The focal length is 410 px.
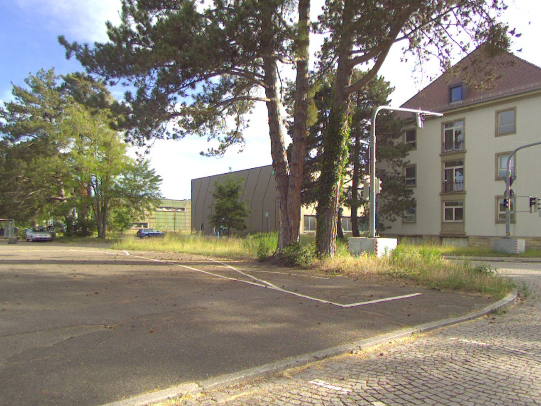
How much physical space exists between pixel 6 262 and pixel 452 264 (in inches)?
515

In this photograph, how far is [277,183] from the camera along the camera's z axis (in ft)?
49.4

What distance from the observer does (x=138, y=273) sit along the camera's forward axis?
34.0 feet

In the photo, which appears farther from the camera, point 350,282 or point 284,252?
point 284,252

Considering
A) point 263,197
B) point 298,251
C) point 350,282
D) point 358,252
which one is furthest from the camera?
point 263,197

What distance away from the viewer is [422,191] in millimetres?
41326

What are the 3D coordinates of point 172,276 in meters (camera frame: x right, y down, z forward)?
(-2.49, 1.79, 10.07)

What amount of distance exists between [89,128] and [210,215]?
15191mm

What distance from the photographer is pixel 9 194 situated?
3864cm

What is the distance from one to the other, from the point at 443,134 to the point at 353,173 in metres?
8.97

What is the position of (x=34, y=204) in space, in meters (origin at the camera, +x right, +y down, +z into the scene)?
(-29.15, 0.17, 47.72)

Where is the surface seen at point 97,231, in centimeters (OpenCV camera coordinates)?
(-1771, 278, 4018)

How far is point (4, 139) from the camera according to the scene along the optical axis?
40.7 metres

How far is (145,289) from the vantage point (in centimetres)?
824

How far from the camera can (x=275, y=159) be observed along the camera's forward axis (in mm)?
15000

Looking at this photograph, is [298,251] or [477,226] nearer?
[298,251]

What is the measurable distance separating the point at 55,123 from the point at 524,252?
131 ft

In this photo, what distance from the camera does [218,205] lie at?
144 feet

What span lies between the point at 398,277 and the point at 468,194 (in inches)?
1208

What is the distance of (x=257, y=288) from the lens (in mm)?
8898

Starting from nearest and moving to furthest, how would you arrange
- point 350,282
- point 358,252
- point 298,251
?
point 350,282, point 298,251, point 358,252

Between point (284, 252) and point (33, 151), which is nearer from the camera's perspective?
point (284, 252)

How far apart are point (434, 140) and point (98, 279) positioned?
37707mm
